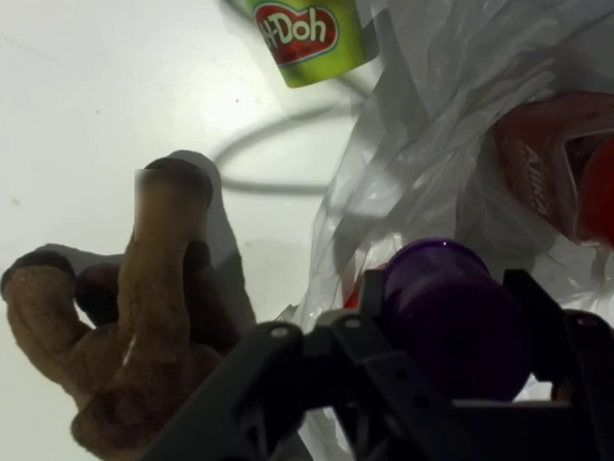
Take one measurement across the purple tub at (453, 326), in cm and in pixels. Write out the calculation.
Actual span: about 6.1 cm
Opposite edges: (392, 260), (523, 385)
Span in pixels = sqrt((523 - 392)^2 + (385 - 260)^2) = 181 px
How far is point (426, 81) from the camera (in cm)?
15.6
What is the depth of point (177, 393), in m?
0.19
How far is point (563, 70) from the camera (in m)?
0.20
